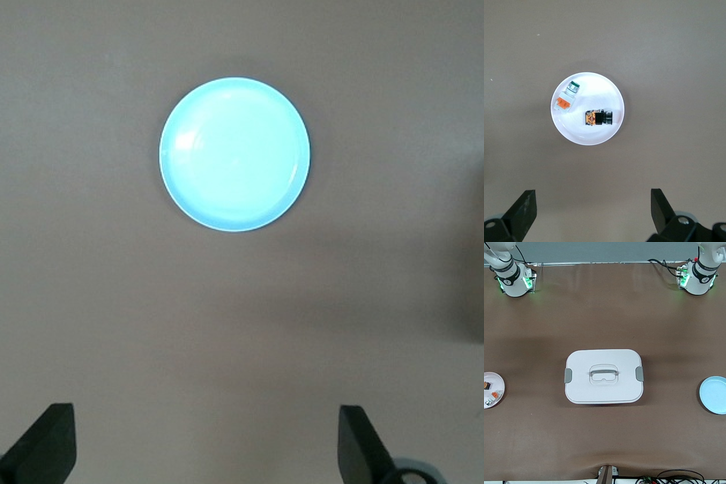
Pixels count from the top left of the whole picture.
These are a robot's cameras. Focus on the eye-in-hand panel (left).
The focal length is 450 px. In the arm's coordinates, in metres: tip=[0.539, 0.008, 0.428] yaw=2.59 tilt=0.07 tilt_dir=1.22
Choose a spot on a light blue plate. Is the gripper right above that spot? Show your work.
Light blue plate: at (233, 152)
Where the gripper would land: (222, 258)
Error right in the picture: about 0.017 m
Error up in the picture: about 0.134 m
Picture right, in the arm's axes = (cos(yaw), sin(yaw)) = (cos(2.59), sin(2.59)) = (-0.852, 0.524)
Picture up, in the arm's axes = (-sin(yaw), cos(yaw)) = (-0.524, -0.852)
Move = error right * picture right + error up * picture up = 0.017 * (-0.852, 0.524) + 0.134 * (-0.524, -0.852) = (-0.085, -0.105) m
New position = tip + move = (0.539, 0.008) + (-0.085, -0.105) = (0.454, -0.097) m
Distance to move = sqrt((-0.085)^2 + (-0.105)^2) = 0.135 m
Lined up (within 0.02 m)? 0.135 >= 0.02, so no
